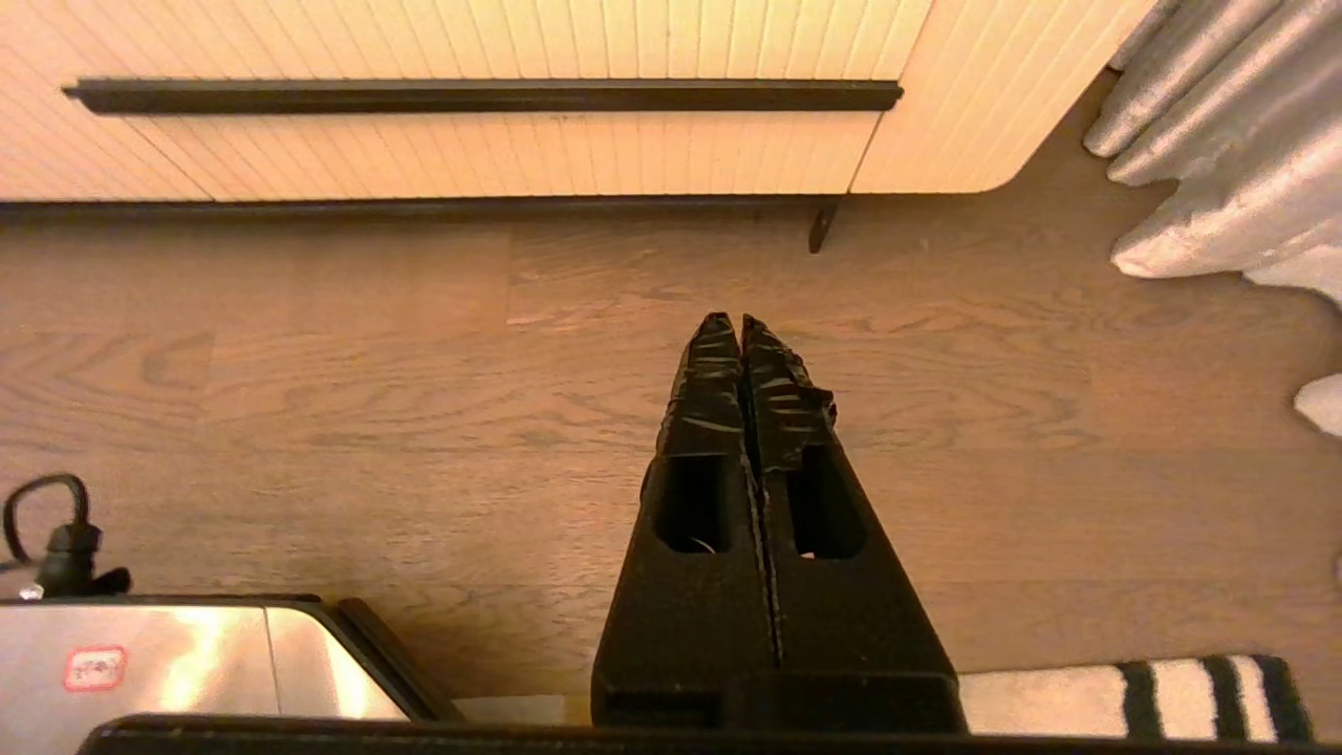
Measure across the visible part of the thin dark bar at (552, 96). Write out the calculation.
True size ≈ 60.7 cm
Edges: (70, 96), (899, 96)
Size in pixels = 899 − 70 = 829 px
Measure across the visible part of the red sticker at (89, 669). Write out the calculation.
True size ≈ 3.7 cm
Edges: (65, 669), (125, 669)
Size in pixels = 125 − 65 = 60 px
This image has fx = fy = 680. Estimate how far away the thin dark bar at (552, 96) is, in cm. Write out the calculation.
Depth = focal length × true size / size in pixels = 680 × 60.7 / 829 = 49.8 cm
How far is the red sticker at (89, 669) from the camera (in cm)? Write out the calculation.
Depth = focal length × true size / size in pixels = 680 × 3.7 / 60 = 41.9 cm
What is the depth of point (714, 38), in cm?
45.6
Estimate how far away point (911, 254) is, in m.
0.756
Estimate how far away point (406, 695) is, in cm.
39.6
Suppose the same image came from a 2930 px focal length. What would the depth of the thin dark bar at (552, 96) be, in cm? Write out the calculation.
Depth = focal length × true size / size in pixels = 2930 × 60.7 / 829 = 214.5 cm
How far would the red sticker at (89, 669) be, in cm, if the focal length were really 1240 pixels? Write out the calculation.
Depth = focal length × true size / size in pixels = 1240 × 3.7 / 60 = 76.5 cm
